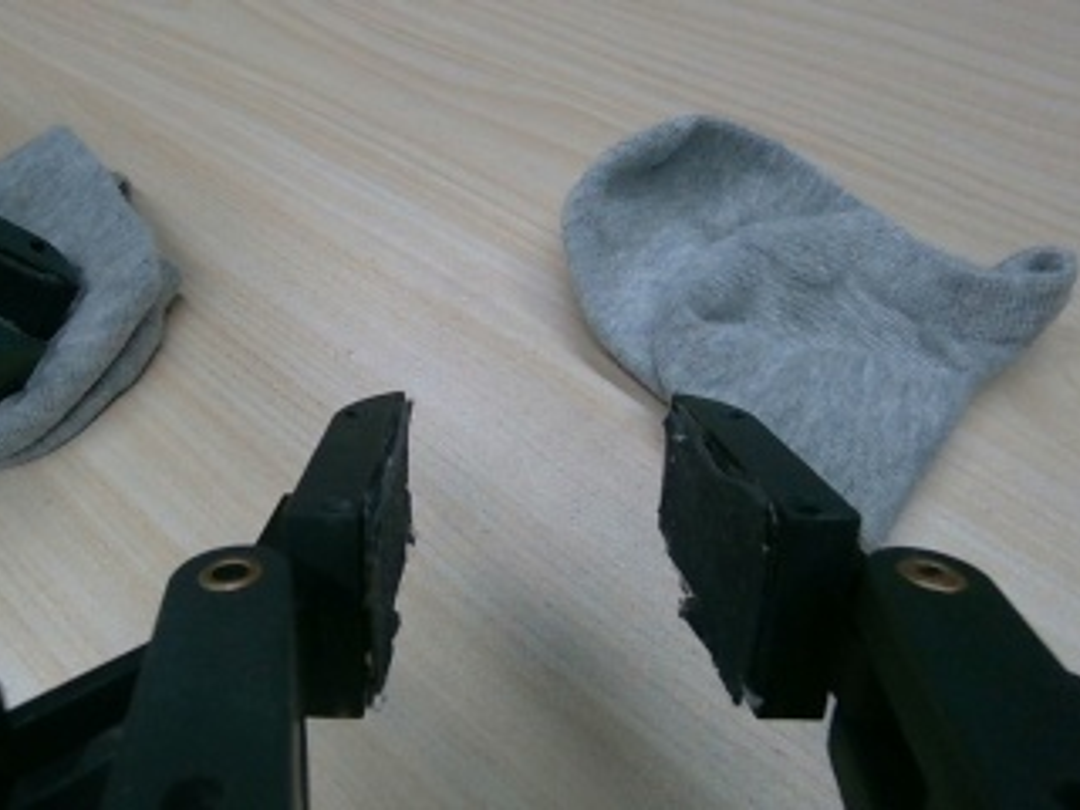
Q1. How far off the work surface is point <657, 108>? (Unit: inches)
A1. Around 0.0 in.

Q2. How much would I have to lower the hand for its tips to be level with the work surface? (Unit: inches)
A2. Around 1.4 in.

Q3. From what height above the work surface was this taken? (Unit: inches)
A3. Around 5.3 in.

